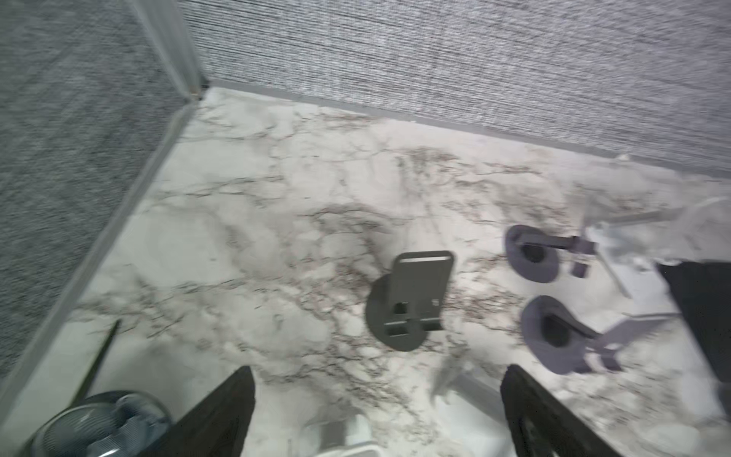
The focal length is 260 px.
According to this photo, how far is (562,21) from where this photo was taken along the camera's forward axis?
0.36 meters

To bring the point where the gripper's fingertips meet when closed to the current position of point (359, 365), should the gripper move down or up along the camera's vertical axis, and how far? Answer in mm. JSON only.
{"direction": "down", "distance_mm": 81}

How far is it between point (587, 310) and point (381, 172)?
1.083 ft

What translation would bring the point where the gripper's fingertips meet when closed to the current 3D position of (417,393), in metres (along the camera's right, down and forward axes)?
(0.045, 0.107, 0.177)

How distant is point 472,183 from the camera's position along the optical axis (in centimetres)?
40.9

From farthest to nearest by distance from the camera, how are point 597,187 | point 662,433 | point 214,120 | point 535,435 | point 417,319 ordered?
point 597,187, point 214,120, point 662,433, point 417,319, point 535,435

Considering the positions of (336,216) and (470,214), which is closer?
(336,216)

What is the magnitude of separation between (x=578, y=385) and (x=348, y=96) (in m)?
0.52

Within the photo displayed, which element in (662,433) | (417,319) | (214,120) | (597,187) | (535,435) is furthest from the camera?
(597,187)

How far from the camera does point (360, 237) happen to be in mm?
343

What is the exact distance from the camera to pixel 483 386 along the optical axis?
239 millimetres

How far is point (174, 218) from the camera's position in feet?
1.06

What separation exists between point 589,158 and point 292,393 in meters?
0.59

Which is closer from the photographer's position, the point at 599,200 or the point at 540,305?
the point at 540,305

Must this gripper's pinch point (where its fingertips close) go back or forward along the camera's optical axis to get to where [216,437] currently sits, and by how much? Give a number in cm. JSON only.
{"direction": "back", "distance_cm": 2.2}

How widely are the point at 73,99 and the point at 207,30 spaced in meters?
0.21

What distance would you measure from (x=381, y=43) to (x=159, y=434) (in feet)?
1.70

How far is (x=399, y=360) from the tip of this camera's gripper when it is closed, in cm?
20.6

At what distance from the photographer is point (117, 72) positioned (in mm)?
351

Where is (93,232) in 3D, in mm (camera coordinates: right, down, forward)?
(-385, -3, 347)

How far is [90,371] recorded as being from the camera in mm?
246

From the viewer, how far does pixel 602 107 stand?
17.81 inches

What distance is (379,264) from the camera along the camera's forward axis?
0.33 metres

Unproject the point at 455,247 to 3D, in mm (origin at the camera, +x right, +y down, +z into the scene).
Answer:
(111, 17, 353)

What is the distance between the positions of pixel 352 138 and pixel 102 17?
1.123ft

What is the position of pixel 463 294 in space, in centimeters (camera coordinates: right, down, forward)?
(11.2, 7.1, 32.5)

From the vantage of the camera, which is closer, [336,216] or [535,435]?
[535,435]
